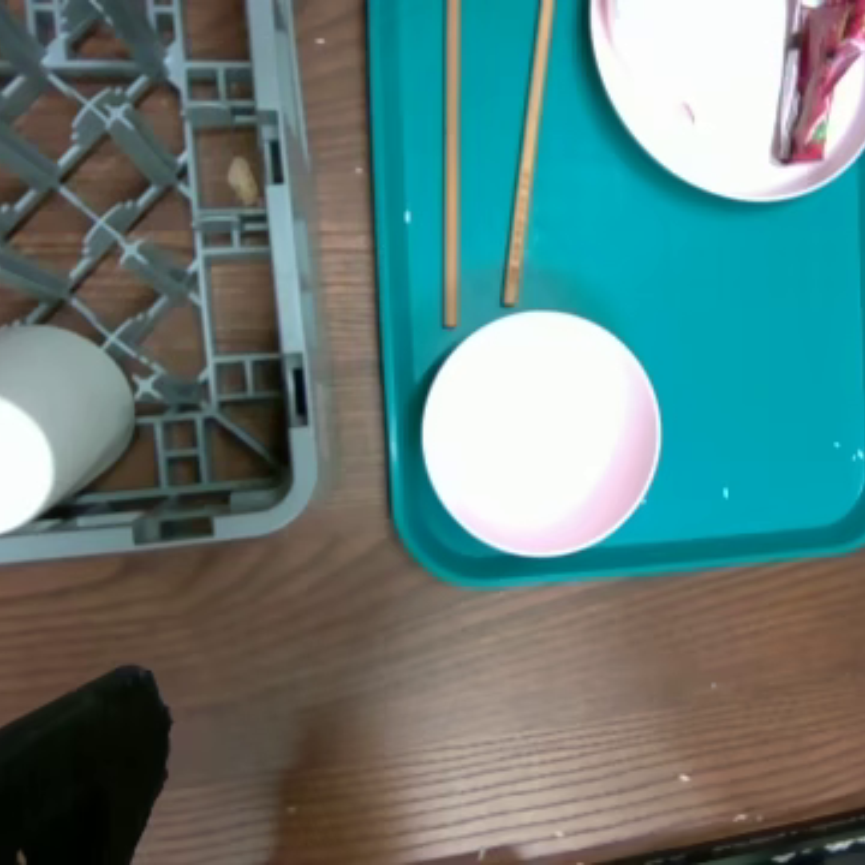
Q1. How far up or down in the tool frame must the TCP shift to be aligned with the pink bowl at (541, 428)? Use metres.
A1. 0.107 down

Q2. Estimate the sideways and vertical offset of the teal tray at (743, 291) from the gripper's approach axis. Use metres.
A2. 0.118 to the right; 0.054 down

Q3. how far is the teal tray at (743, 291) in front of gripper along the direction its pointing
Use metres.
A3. 0.376

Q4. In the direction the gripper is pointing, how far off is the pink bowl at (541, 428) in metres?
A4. 0.301

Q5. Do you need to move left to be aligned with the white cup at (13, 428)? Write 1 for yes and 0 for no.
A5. 1

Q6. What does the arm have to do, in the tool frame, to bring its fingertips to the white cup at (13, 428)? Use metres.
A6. 0.185 to the left; 0.046 down; 0.174 forward

